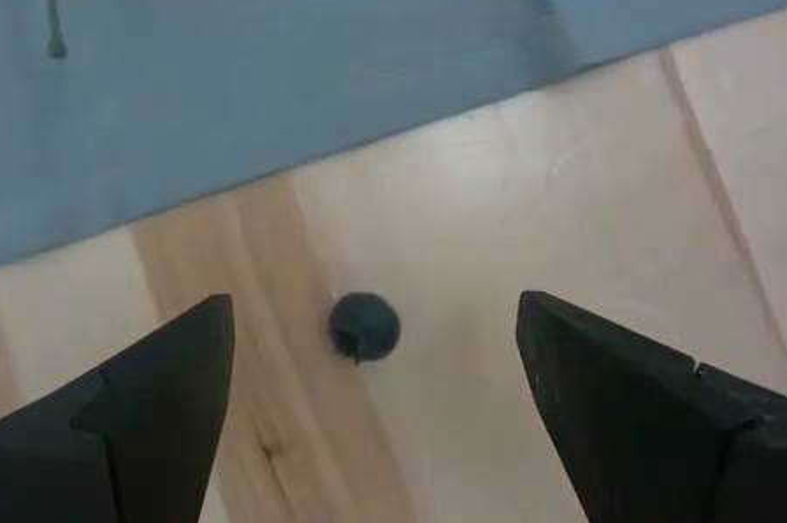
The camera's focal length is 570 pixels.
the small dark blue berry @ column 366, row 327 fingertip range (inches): 0.4
